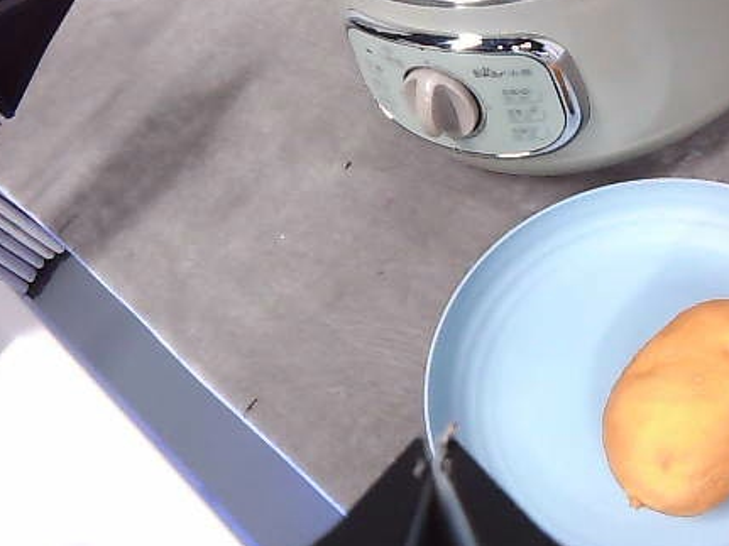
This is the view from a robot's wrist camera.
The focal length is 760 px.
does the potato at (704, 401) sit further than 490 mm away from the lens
nope

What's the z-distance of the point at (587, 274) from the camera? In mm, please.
369

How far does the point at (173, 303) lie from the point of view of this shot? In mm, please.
476

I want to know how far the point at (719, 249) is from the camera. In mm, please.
346

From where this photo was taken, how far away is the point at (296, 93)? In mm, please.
522

